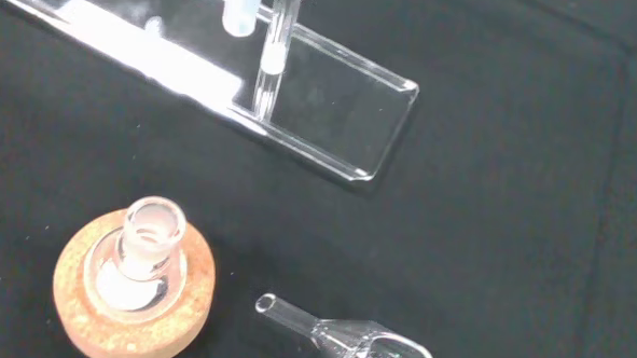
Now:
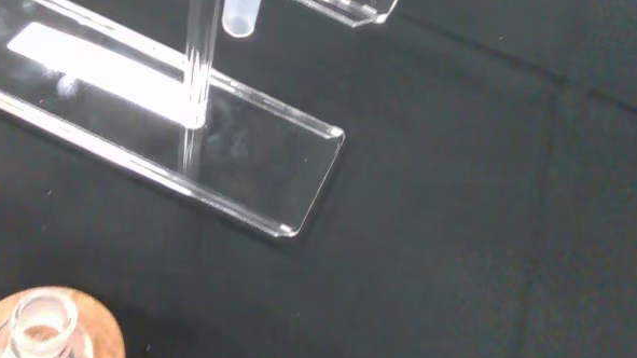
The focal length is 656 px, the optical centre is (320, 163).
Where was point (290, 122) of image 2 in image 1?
[364, 74]
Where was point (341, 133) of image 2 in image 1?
[414, 86]
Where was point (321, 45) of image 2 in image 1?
[394, 3]
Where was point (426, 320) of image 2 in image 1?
[496, 268]
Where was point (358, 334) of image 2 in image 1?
[430, 276]
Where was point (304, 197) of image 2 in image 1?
[378, 145]
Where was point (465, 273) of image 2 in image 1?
[534, 226]
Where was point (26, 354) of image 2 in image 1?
[133, 257]
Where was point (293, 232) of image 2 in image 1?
[368, 176]
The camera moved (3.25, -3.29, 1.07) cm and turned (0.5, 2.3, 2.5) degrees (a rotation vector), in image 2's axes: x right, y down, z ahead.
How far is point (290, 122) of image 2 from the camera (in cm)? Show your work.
Match in image 1: (364, 74)
Lens distortion: small
Corrected for the turn = (364, 74) rotated by (-0.5, -2.3, -2.5) degrees = (334, 79)
Parallax in x = 334 - 290 = 44 px
Pixels from centre = 334 - 320 = 14 px
Depth = (focal length * move right - pixels from centre * move ahead) / parallax = (656 * 3.25 - 14 * 1.07) / 44 = (2132 - 14.98) / 44 = 2117.02 / 44 = 48.1 cm
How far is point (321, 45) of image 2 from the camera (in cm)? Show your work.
Match in image 1: (394, 3)
Lens distortion: small
Corrected for the turn = (394, 3) rotated by (-0.5, -2.3, -2.5) degrees = (360, 7)
Parallax in x = 360 - 321 = 39 px
Pixels from centre = 360 - 320 = 40 px
Depth = (focal length * move right - pixels from centre * move ahead) / parallax = (656 * 3.25 - 40 * 1.07) / 39 = (2132 - 42.8) / 39 = 2089.2 / 39 = 53.6 cm
